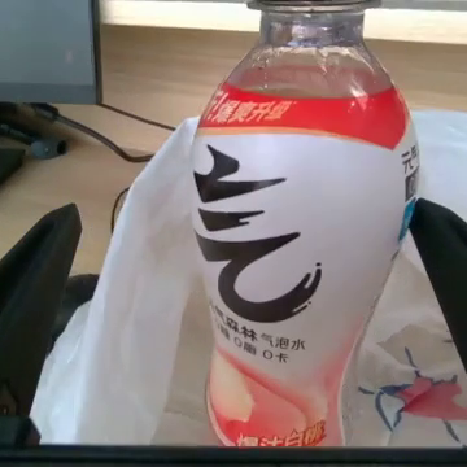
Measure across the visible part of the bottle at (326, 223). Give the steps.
Actual span ~ 6.0 cm
Edge pixels: (192, 223), (409, 223)
Span in the image = 409 - 192 = 217 px
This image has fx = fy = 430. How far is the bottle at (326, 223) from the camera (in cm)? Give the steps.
Depth = focal length * actual span / span in the image = 430 * 6.0 / 217 = 11.9 cm
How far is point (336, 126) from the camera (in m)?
0.103
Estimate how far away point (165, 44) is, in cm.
43.0
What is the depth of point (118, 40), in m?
0.445
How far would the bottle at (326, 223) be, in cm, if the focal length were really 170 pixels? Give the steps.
Depth = focal length * actual span / span in the image = 170 * 6.0 / 217 = 4.7 cm
